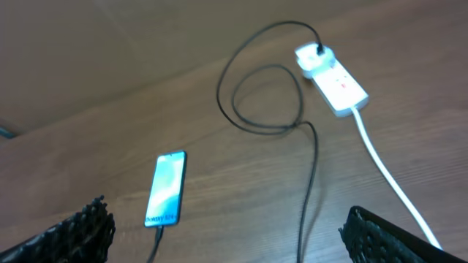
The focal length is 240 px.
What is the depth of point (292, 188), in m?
0.40
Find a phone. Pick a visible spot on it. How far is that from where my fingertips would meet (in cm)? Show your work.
Where the fingertips would meet: at (231, 217), depth ~ 9.5 cm
Phone: at (164, 201), depth ~ 46.9 cm
Ahead = object depth - fingertip depth = 46.9 - 9.5 = 37.4 cm
Right of the fingertips ~ -13.3 cm
Down from the fingertips ~ 10.7 cm
Straight-line distance = sqrt(ahead**2 + right**2 + down**2) = sqrt(37.4**2 + (-13.3)**2 + 10.7**2) = 41.1 cm
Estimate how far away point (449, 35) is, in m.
0.46
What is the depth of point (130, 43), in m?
0.65
